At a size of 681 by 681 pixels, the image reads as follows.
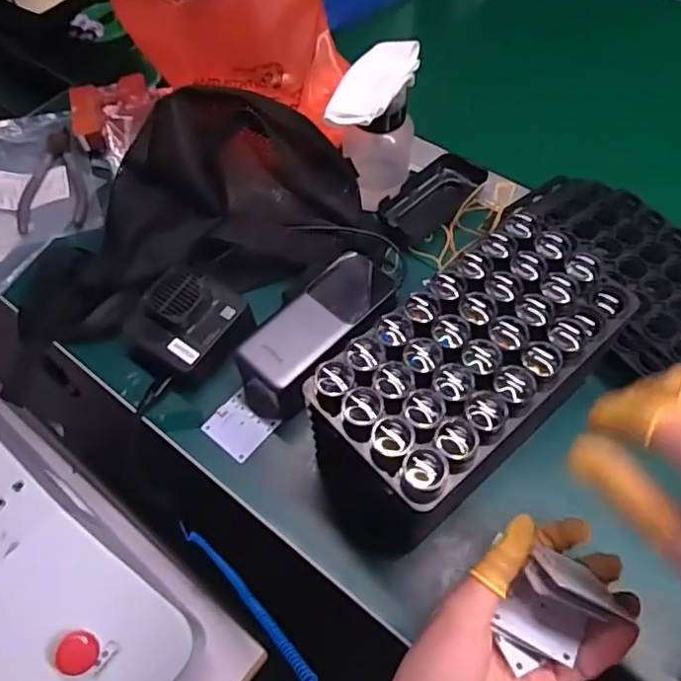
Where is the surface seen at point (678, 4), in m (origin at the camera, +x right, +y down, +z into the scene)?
(0.390, -0.390, 0.677)

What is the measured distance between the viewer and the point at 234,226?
1.619 ft

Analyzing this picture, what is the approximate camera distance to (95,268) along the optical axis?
46.8 centimetres

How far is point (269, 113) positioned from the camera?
48.2 cm

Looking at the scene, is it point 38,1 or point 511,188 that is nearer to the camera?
point 511,188

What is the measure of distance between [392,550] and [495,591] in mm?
120

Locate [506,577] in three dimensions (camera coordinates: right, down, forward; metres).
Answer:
(0.084, 0.121, 0.295)

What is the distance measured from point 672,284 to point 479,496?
0.211 m

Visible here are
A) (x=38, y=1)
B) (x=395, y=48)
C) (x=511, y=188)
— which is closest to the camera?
(x=395, y=48)

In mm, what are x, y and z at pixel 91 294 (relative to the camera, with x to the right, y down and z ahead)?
(-207, -38, 469)

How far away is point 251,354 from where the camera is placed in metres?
0.411

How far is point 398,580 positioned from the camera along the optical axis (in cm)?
40.0

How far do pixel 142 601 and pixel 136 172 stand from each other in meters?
0.349

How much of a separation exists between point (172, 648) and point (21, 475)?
183 millimetres

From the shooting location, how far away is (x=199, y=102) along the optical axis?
458 millimetres

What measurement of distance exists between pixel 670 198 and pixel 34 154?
0.704 meters

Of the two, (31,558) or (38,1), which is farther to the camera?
(38,1)

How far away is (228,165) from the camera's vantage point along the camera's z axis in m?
0.481

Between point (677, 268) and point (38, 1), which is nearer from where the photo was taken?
point (677, 268)

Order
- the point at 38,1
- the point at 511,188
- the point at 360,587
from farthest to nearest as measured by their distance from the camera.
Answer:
the point at 38,1
the point at 511,188
the point at 360,587

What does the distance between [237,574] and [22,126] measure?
49.9cm

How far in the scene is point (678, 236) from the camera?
0.450 m

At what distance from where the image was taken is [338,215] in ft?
1.687
